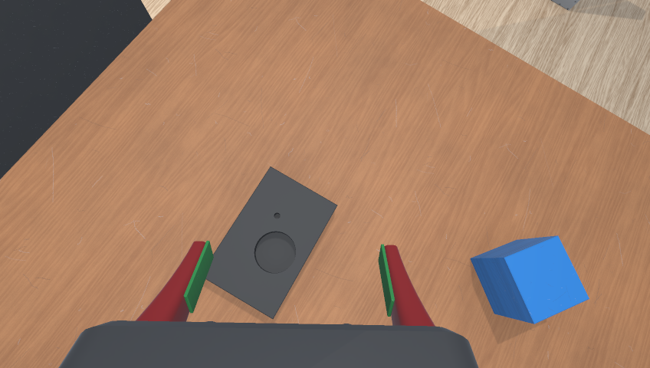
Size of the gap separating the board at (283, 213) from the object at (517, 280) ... 4.2 in
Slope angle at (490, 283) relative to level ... 90°
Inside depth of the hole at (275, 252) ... 0.3 in
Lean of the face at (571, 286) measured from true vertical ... 90°
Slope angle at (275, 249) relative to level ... 0°
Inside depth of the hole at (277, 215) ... 0.2 in
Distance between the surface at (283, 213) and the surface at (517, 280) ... 6.0 in
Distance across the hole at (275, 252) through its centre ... 1.1 in
